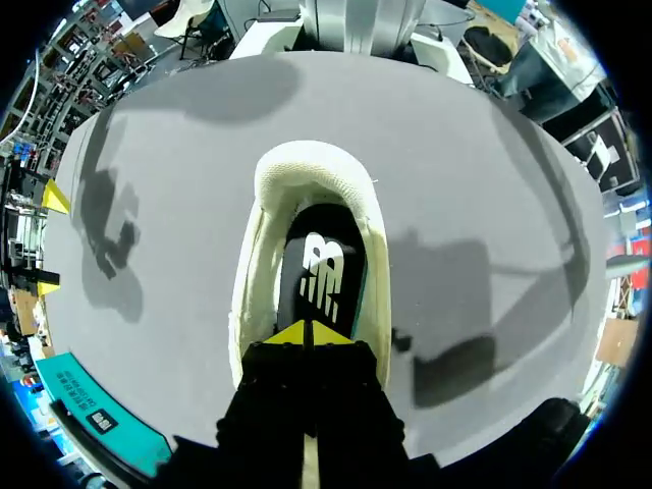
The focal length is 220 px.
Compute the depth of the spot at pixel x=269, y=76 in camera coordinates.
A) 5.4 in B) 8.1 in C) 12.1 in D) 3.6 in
B
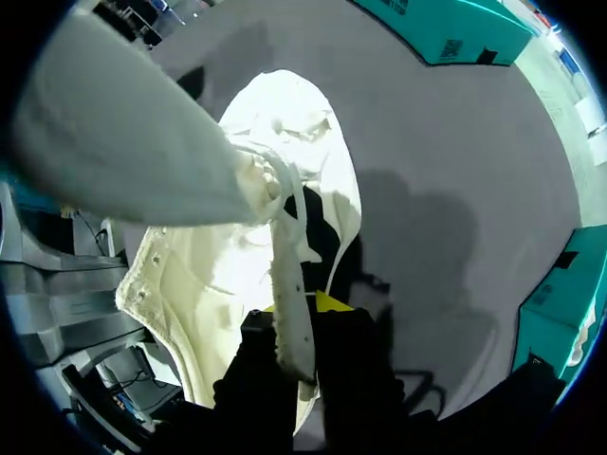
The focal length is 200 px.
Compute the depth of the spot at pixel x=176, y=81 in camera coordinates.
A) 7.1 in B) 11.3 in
B
